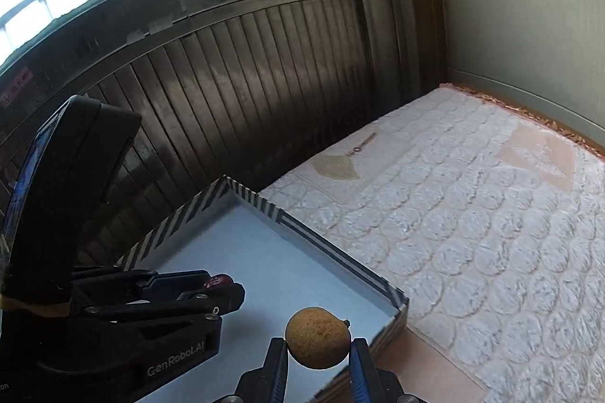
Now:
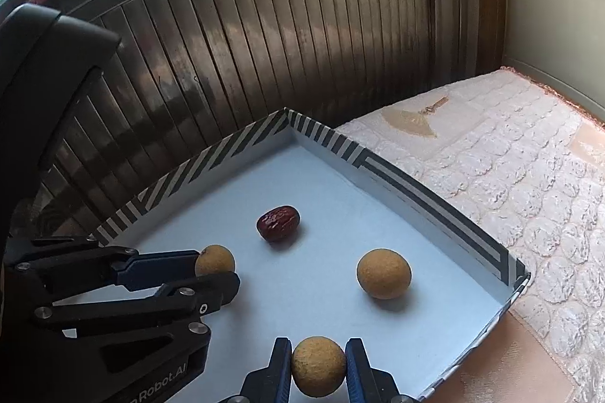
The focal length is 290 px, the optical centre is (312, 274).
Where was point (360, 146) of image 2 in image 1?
[277, 207]
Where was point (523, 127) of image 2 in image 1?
[450, 147]
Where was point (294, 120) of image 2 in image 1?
[232, 185]
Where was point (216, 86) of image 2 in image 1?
[170, 153]
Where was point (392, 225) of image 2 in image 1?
[309, 269]
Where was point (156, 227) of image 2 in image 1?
hidden
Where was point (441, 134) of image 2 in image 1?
[364, 173]
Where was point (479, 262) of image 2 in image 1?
[374, 293]
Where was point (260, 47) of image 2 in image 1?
[204, 112]
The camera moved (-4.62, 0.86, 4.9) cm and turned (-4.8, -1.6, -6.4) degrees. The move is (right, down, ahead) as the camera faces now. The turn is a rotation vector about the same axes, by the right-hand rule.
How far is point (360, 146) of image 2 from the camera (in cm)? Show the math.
Same point in image 1: (277, 207)
Lens distortion: too large to triangulate
Depth by eye ≈ 17.5 cm
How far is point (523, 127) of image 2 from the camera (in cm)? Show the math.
Same point in image 1: (450, 147)
Lens distortion: too large to triangulate
Depth by eye ≈ 23.0 cm
